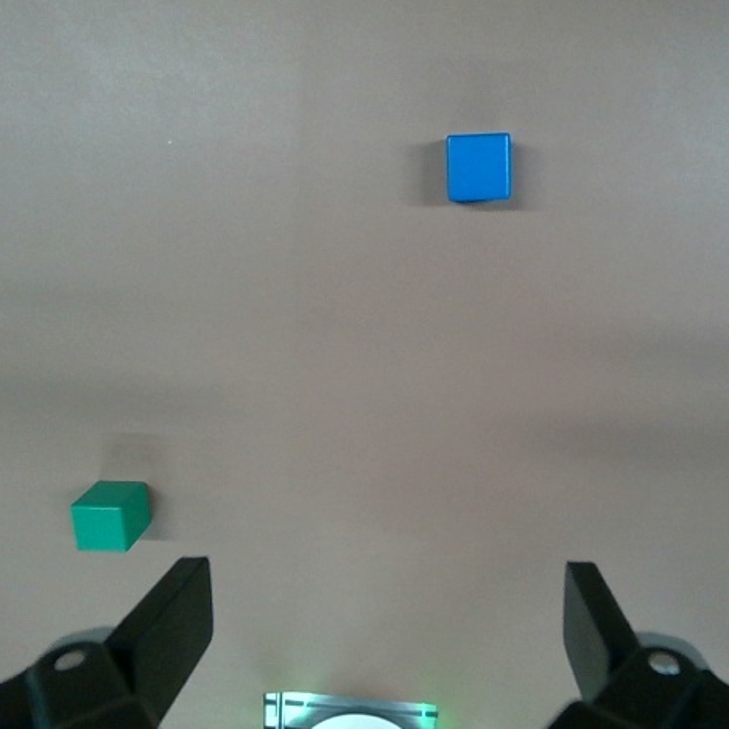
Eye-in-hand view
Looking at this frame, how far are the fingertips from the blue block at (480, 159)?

37.1 cm

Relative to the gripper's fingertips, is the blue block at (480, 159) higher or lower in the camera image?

higher

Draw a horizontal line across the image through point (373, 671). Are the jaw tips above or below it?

above

